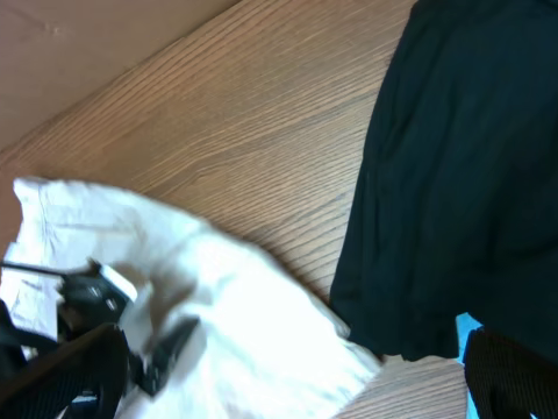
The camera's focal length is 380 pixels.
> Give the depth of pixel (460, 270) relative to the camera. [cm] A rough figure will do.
32 cm.
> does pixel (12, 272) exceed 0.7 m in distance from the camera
No.
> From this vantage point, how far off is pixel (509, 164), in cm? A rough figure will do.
31 cm.
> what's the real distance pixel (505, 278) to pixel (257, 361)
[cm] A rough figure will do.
25 cm.
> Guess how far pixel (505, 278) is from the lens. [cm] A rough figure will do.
30 cm.
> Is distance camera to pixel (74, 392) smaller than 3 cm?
No.
